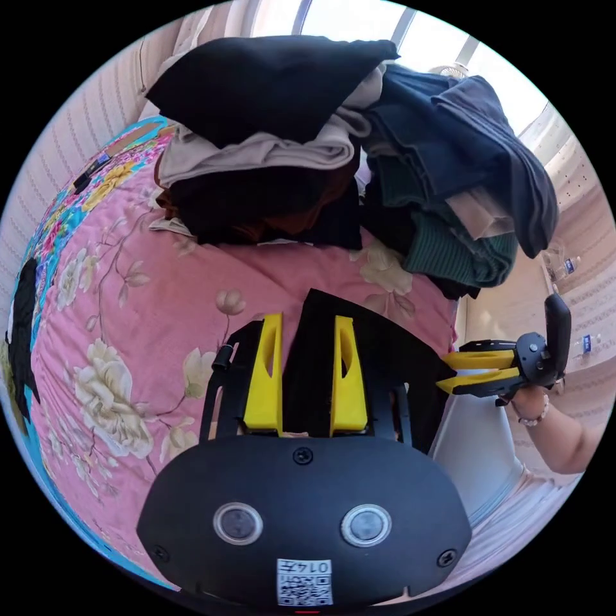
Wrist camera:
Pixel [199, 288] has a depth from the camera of 19.0 centimeters.
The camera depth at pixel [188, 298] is 18.5 centimeters.
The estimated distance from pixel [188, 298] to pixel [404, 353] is 26.8 centimeters.
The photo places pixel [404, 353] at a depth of 20.1 centimeters.
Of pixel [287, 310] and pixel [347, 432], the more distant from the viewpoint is pixel [287, 310].
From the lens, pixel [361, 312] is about 20.4 centimeters away.
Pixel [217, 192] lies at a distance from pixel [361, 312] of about 21.5 centimeters.
